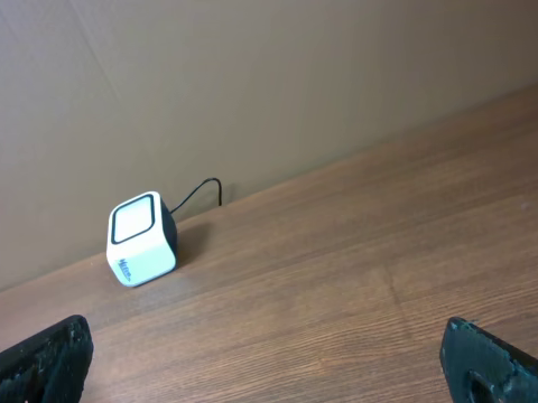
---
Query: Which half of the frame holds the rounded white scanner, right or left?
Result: left
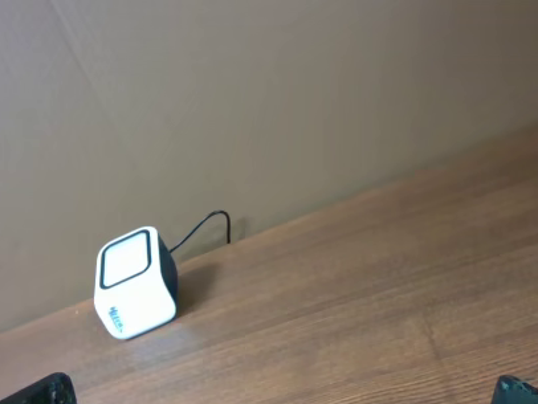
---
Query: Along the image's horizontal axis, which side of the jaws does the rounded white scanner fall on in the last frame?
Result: left
